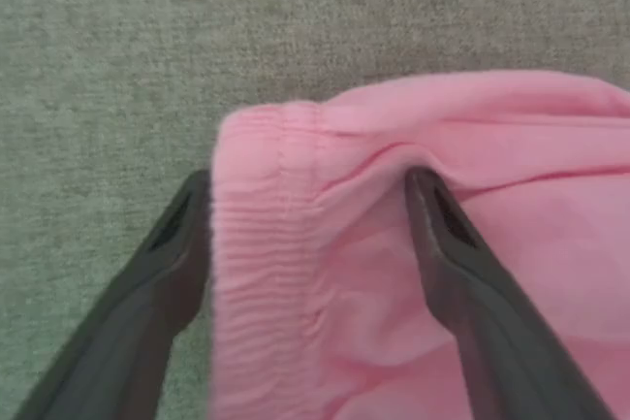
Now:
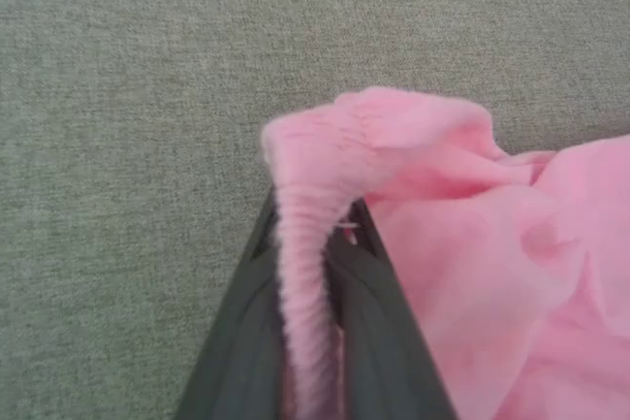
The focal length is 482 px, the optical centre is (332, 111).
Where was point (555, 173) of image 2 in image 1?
out of view
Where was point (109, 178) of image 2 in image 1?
[191, 153]
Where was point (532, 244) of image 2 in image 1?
out of view
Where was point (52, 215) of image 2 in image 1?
[124, 201]
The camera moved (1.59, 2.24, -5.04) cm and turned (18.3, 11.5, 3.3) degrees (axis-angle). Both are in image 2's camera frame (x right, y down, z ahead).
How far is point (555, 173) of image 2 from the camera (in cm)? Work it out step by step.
In image 1: out of view, so can't triangulate
Estimated depth ≈ 18.1 cm
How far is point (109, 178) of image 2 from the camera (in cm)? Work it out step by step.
In image 1: (191, 153)
Lens distortion: small
With the camera's turn undone = (191, 153) rotated by (-18.3, -11.5, -3.3) degrees = (66, 344)
Shift in y = 344 - 178 = 166 px
Pixels from centre = 344 - 111 = 233 px
Depth = (focal length × move down - pixels from centre × move ahead) / shift = (482 × 2.24 - 233 × (-5.04)) / 166 = (1079.68 - (-1174.32)) / 166 = 2254 / 166 = 13.6 cm
